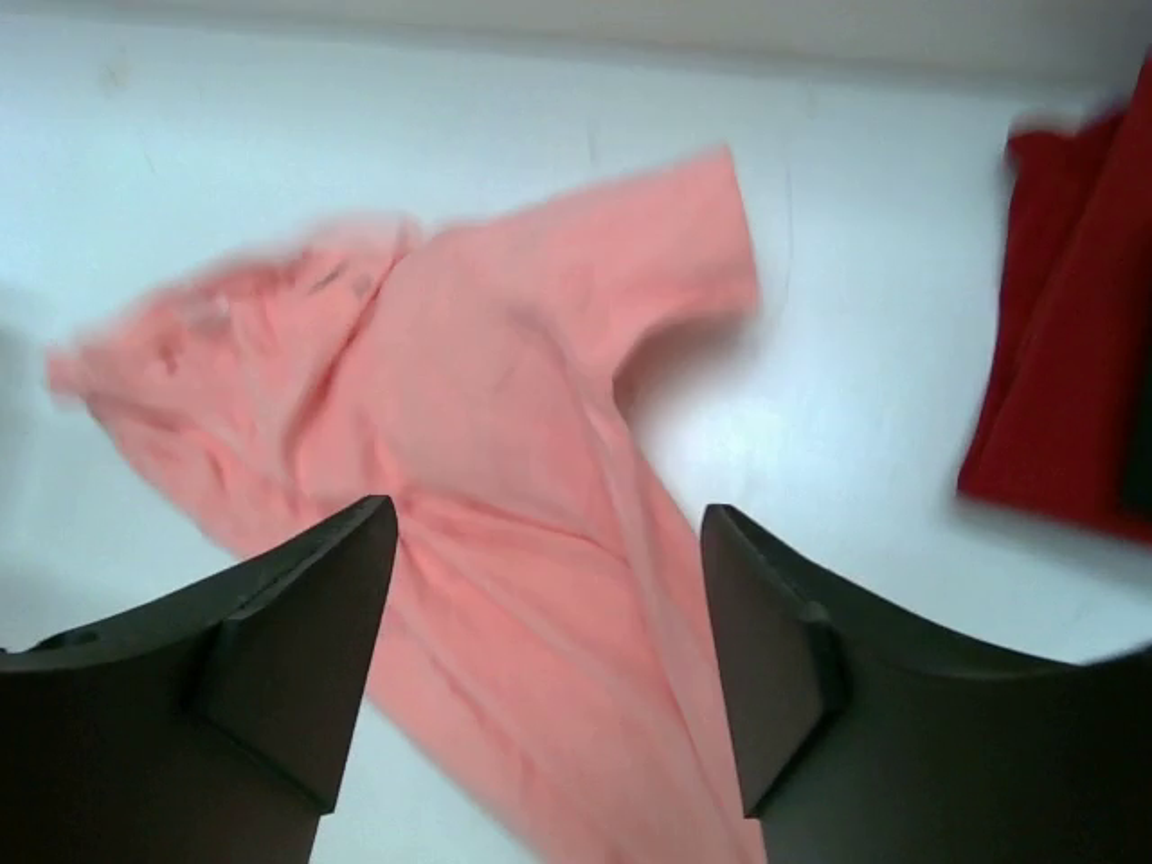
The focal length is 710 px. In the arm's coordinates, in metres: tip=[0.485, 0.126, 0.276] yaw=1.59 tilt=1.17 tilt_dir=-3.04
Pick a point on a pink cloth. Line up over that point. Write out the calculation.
Pink cloth: pixel (434, 373)
Where the gripper would land: (653, 597)
Offset right in the image: about -0.133 m
Offset up in the image: about 0.137 m
Image right, in the arm's axes = (cos(yaw), sin(yaw)) = (cos(1.59), sin(1.59)) = (-0.019, 1.000)
Image up, in the arm's axes = (-sin(yaw), cos(yaw)) = (-1.000, -0.019)
Move = offset right * image right + offset up * image up = -0.133 * (-0.019, 1.000) + 0.137 * (-1.000, -0.019) = (-0.134, -0.136) m
Target = tip + move = (0.485, 0.126) + (-0.134, -0.136) = (0.351, -0.010) m
Length of the move = sqrt((-0.134)^2 + (-0.136)^2) = 0.191 m
Lined up already (within 0.02 m)? 0.191 >= 0.02, so no
